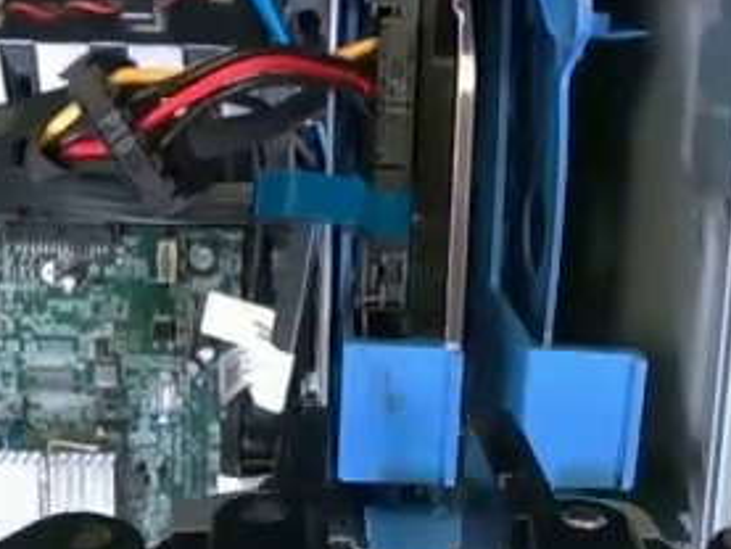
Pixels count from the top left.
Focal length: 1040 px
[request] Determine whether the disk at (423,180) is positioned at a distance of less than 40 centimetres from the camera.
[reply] yes
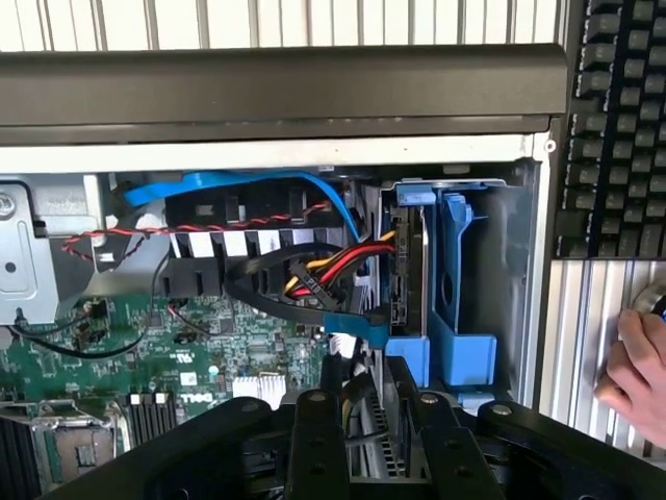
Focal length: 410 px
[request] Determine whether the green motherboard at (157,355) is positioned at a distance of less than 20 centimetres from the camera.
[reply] no
